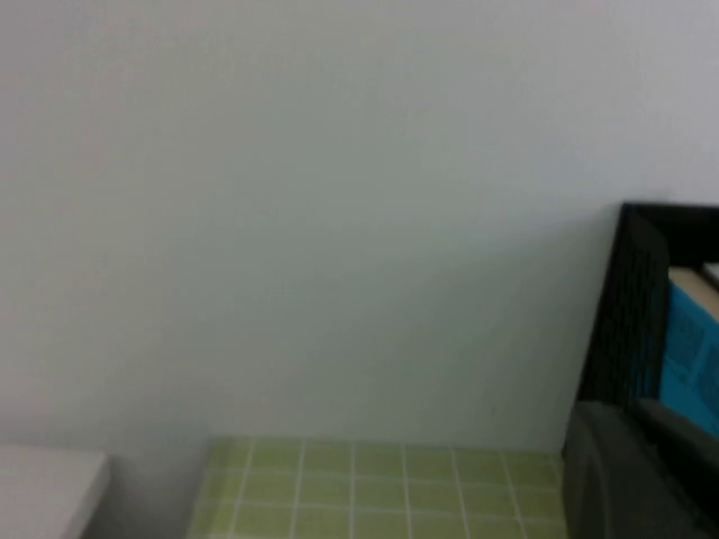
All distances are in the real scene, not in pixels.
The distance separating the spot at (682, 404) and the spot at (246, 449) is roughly 380 mm.
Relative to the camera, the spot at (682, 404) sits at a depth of 509 mm.
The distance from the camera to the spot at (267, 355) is 642 mm.
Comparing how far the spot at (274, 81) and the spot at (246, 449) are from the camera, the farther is the spot at (246, 449).
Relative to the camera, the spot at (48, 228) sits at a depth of 580 mm.
